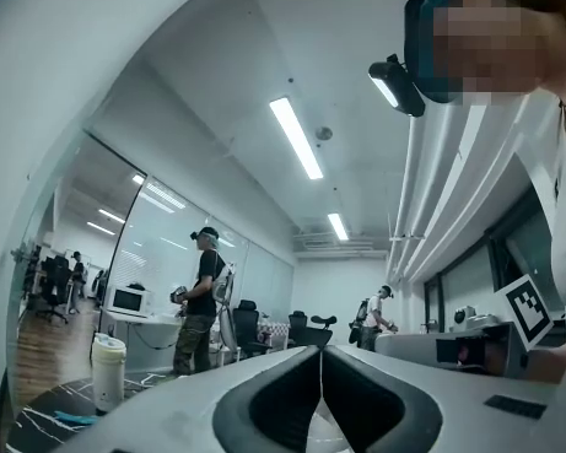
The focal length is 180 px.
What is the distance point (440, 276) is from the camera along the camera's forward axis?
7.352 feet

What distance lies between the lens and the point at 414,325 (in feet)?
9.029

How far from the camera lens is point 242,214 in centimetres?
363.4

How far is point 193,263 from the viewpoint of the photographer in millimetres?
2617

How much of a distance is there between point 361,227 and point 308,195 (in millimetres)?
1708

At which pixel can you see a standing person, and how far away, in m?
(204, 298), 1.556 m

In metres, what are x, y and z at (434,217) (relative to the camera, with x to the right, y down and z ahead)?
(1.561, -0.144, 1.575)

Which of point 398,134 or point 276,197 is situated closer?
point 398,134

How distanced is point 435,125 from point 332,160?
1.549 m

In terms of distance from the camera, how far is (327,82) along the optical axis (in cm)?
183.9

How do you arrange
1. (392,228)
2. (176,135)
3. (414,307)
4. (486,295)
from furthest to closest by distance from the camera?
(392,228) > (414,307) > (176,135) > (486,295)

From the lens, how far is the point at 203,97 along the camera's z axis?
223.4 centimetres

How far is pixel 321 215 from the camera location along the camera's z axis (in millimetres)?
4389

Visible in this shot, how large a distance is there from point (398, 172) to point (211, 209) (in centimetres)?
308.3

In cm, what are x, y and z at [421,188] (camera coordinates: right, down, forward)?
(210.7, -66.9, 241.2)

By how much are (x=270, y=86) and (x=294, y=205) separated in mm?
2565

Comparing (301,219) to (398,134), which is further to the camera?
(301,219)

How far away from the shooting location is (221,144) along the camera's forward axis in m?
2.970
